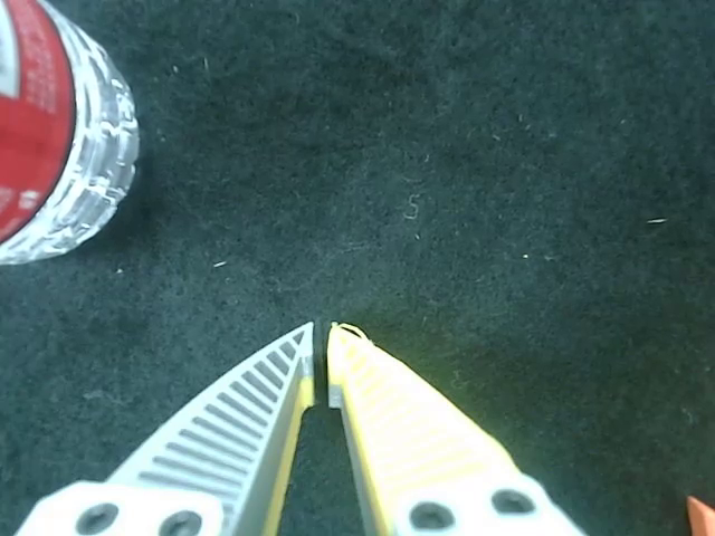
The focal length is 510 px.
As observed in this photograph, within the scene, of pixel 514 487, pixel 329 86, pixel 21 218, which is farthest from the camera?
pixel 329 86

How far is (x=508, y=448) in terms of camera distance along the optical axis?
5.31 inches

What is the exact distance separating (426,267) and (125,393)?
3.37 inches

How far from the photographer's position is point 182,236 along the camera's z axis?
13.2cm

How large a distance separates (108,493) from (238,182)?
0.261ft

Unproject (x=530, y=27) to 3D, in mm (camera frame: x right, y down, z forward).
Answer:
(47, -60, 130)

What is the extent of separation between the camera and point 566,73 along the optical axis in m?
0.131

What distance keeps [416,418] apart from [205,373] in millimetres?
64

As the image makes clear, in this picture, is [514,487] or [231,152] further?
[231,152]

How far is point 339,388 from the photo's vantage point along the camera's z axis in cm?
11.2

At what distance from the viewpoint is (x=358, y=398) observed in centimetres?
10.2

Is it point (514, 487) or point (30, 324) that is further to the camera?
point (30, 324)

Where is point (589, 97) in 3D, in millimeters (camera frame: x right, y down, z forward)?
(62, -42, 131)

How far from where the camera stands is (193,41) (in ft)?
0.427

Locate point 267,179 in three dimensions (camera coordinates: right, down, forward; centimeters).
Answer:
(-2.0, -2.1, 13.2)

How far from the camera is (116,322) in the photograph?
13.3cm

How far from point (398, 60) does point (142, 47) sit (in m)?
0.065

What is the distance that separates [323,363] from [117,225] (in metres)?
0.064

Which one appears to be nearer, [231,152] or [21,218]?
[21,218]

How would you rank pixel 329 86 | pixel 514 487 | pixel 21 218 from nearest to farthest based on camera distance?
1. pixel 514 487
2. pixel 21 218
3. pixel 329 86

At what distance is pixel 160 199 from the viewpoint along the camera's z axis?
132mm

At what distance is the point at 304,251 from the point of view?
132 millimetres

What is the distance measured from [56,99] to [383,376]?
0.082m
